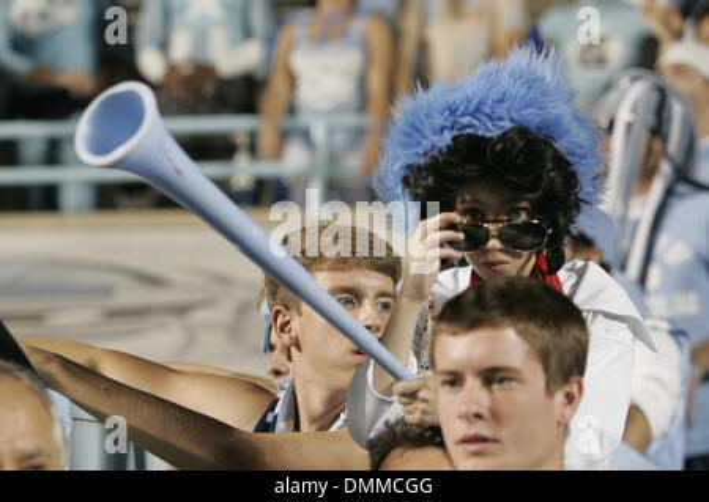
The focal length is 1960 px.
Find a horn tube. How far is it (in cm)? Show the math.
Location: (191, 189)
Opposite edges: (90, 104), (408, 378)
Apparent size = √((408 − 90)² + (378 − 104)²) = 420 px
Actual size ≈ 50.4 cm
Distance = focal length × actual size / apparent size = 1960 × 50.4 / 420 = 235.2 cm
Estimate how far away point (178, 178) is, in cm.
234.8
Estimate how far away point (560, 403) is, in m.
2.57
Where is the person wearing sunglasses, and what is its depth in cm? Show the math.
Location: (500, 230)
Opposite edges: (481, 66), (566, 466)
Apparent size = √((566 − 481)² + (466 − 66)²) = 409 px
Actual size ≈ 55.9 cm
Distance = focal length × actual size / apparent size = 1960 × 55.9 / 409 = 267.9 cm
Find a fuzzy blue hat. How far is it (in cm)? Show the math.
Location: (490, 117)
Opposite edges: (385, 137), (572, 104)
Apparent size = √((572 − 385)² + (137 − 104)²) = 190 px
Actual size ≈ 26.4 cm
Distance = focal length × actual size / apparent size = 1960 × 26.4 / 190 = 272.3 cm
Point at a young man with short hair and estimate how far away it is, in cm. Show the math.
Location: (244, 397)
Opposite edges: (96, 413), (389, 312)
Apparent size = √((389 − 96)² + (413 − 312)²) = 310 px
Actual size ≈ 44.1 cm
Distance = focal length × actual size / apparent size = 1960 × 44.1 / 310 = 278.8 cm
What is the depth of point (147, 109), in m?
2.31
